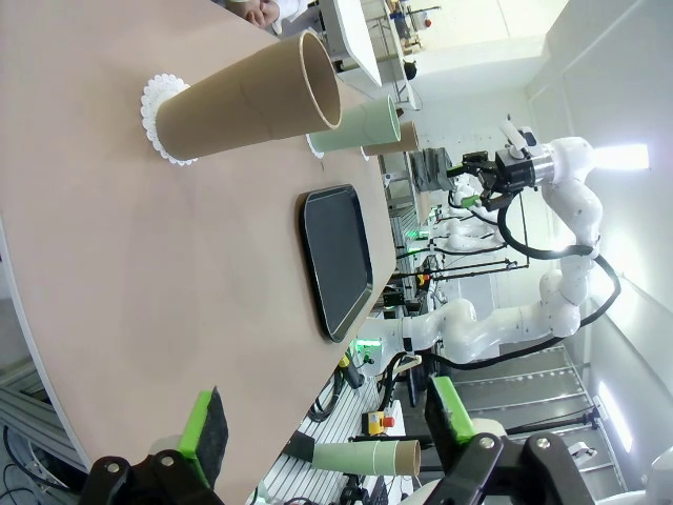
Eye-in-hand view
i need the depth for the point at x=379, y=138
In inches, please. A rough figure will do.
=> 26 inches
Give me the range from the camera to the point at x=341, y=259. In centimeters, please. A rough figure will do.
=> 75 centimeters
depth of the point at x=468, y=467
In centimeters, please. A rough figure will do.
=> 8 centimeters
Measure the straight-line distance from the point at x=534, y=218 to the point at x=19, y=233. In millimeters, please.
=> 4227 millimeters
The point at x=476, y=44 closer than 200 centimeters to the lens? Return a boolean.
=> false
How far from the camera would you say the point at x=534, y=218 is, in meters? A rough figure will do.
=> 3.68 meters
